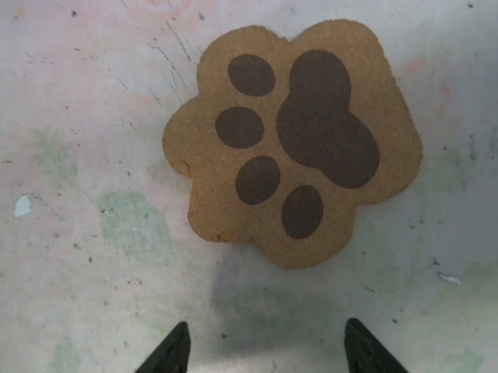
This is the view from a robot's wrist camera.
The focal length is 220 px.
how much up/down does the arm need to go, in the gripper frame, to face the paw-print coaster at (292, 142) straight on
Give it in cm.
Looks like 6.3 cm up.
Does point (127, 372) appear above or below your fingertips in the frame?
In the frame, point (127, 372) is below the fingertips.
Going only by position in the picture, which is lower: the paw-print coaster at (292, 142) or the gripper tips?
In the picture, the gripper tips appear lower than the paw-print coaster at (292, 142).
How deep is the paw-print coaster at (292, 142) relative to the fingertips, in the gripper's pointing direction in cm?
5.4 cm forward.
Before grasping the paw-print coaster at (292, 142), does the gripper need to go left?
No.
